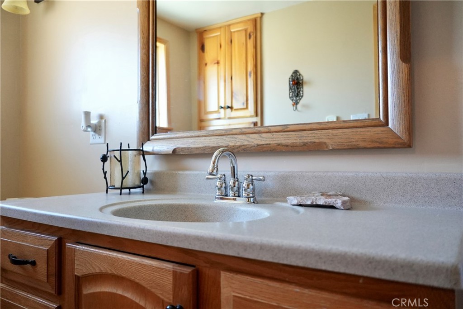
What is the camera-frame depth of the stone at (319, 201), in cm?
97.2
